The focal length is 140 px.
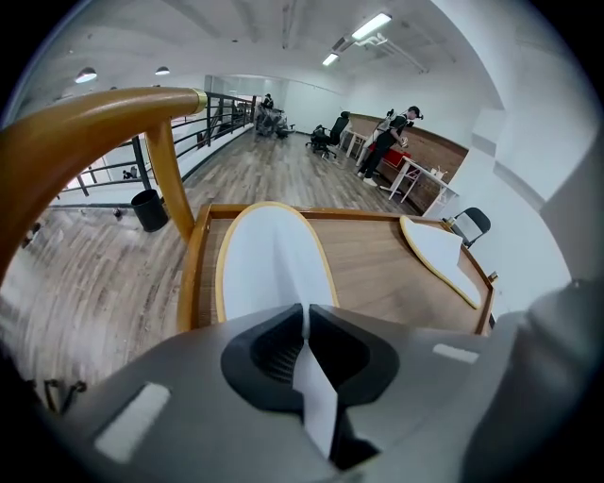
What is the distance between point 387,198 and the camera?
7.396 feet

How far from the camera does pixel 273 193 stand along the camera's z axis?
1476 millimetres

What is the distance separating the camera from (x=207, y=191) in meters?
1.260

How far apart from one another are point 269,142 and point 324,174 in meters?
1.923

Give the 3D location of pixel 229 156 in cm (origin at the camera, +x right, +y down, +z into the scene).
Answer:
(-122.1, -132.3, 201.8)

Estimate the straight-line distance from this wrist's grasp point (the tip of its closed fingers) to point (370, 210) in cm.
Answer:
189.3

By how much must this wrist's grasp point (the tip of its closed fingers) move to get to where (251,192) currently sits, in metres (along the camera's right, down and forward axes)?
(-0.550, -0.501, 1.287)

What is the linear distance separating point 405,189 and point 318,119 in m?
4.493

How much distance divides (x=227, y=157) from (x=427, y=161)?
352.1 centimetres

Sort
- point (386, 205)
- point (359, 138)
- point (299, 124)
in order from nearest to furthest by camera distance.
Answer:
point (386, 205) < point (359, 138) < point (299, 124)

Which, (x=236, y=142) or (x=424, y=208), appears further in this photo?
(x=236, y=142)

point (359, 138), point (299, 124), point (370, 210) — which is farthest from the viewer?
point (299, 124)

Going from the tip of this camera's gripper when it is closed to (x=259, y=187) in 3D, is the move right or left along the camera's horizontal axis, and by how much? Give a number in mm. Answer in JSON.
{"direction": "left", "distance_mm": 505}

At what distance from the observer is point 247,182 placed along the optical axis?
1.532 metres

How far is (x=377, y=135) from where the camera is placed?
6.728 ft

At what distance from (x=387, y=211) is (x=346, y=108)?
4924 mm

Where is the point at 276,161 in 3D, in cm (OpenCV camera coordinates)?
(-45.8, -123.4, 218.6)

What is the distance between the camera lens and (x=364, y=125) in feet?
11.231

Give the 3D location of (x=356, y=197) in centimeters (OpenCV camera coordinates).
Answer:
(74.5, -54.1, 190.5)

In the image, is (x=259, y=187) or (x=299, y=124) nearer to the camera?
(x=259, y=187)

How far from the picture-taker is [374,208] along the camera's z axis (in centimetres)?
183.4

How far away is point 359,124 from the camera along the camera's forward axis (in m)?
3.653

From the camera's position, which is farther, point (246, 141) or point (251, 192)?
point (246, 141)

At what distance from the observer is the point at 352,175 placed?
2587 mm

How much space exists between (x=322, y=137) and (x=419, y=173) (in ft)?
7.817

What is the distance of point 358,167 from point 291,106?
12.953ft
